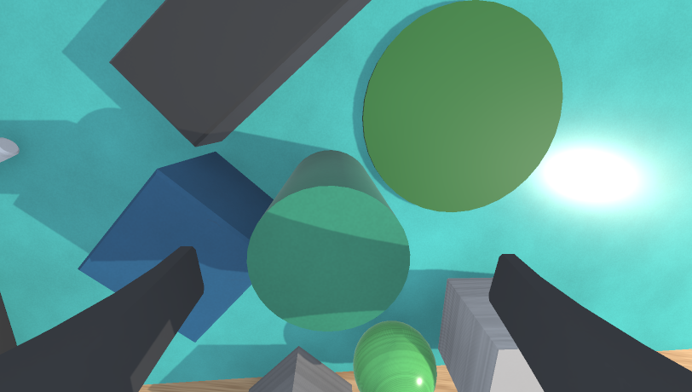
**Quick sanity check: the coaster located at 463,106 more than 200 millimeters out from the camera?
(1) No (2) Yes**
(1) No

**The block located at 227,53 or the spot at 300,114: which one is nearer the camera?
(1) the block located at 227,53 (2) the spot at 300,114**
(1) the block located at 227,53

**What's the distance from my viewpoint to the ball located at 395,365?
(1) 128 millimeters (2) 272 millimeters (3) 29 millimeters (4) 61 millimeters**
(1) 128 millimeters

**For this image, determine the depth of the cylinder located at 328,247.
(1) 32 millimeters (2) 69 millimeters (3) 325 millimeters (4) 150 millimeters**
(2) 69 millimeters

**What's the as-the-crow-flies distance from the ball located at 395,365 to the cylinder located at 328,247?
(1) 49 millimeters (2) 93 millimeters**
(2) 93 millimeters

**From this vantage point, how far off is the cube located at 186,216?
(1) 191 millimeters (2) 853 millimeters (3) 404 millimeters (4) 91 millimeters**
(4) 91 millimeters

**depth from camera for the spot at 56,106
(1) 123 millimeters (2) 246 millimeters (3) 87 millimeters (4) 174 millimeters**
(1) 123 millimeters

